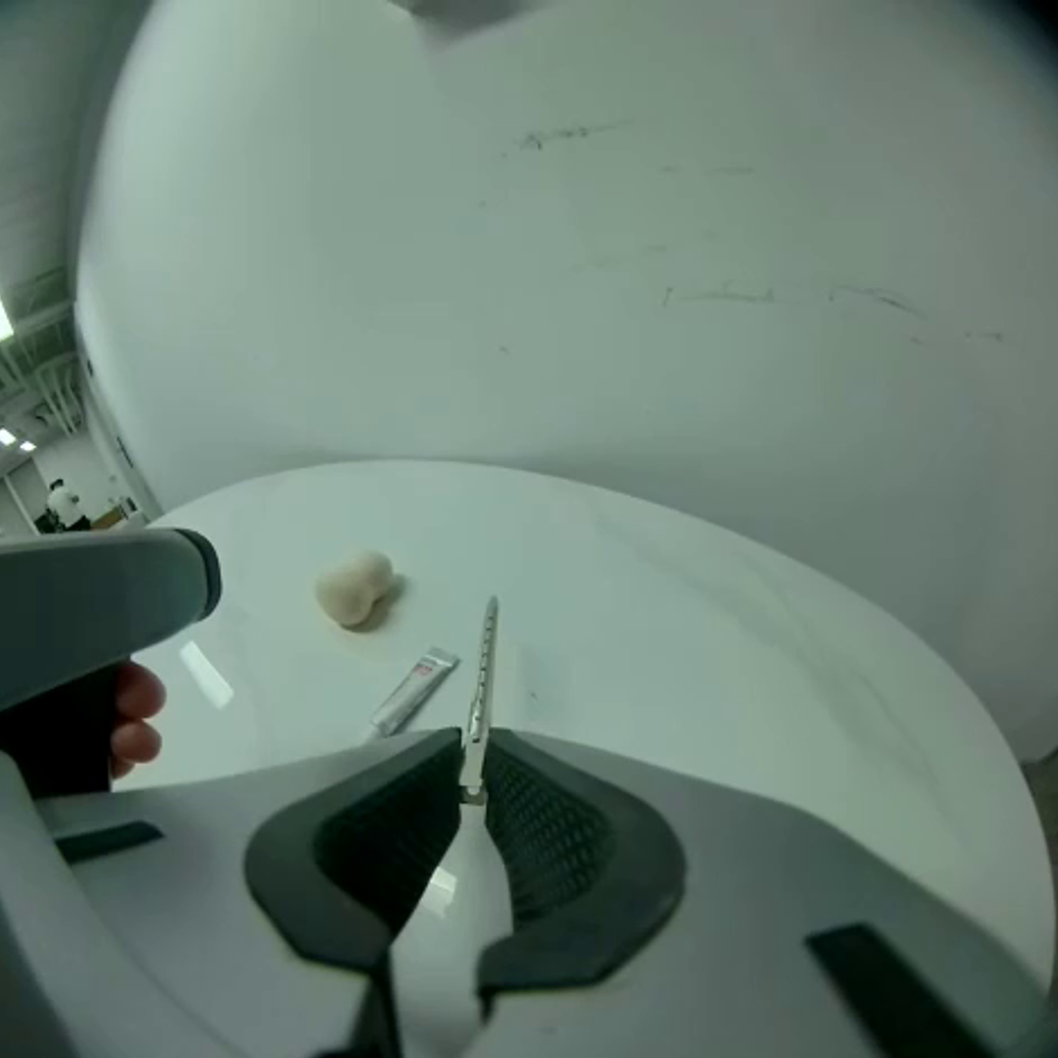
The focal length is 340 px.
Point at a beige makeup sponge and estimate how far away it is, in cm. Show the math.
Pixel: (356, 590)
Edge pixels: (328, 613), (385, 556)
Size in the image = sqrt((385 - 328)**2 + (613 - 556)**2) = 81 px
Real size ~ 5.4 cm
Depth = focal length * real size / size in the image = 340 * 5.4 / 81 = 22.7 cm
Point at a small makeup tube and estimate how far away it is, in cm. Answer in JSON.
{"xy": [415, 692], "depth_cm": 18.2}
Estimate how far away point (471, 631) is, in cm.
21.1
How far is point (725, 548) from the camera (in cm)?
22.6
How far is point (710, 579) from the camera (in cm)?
20.9
